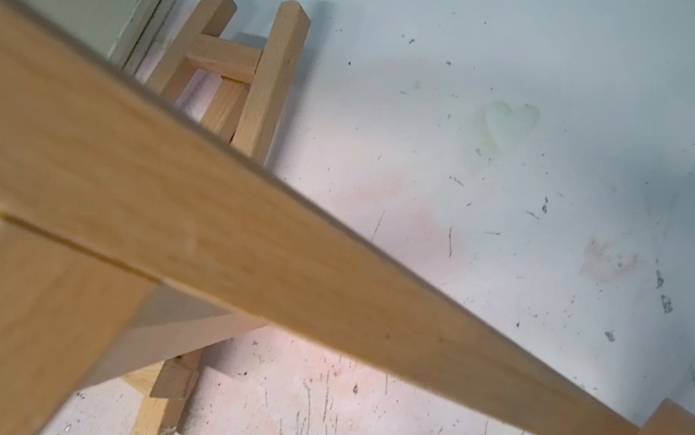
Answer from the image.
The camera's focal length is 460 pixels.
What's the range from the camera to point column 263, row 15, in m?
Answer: about 0.415m
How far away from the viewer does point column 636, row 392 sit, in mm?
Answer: about 200mm
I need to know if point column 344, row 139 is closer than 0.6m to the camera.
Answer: yes
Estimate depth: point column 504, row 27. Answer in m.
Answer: about 0.321m
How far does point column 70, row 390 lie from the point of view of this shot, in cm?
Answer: about 6.3cm
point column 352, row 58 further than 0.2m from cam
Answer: yes
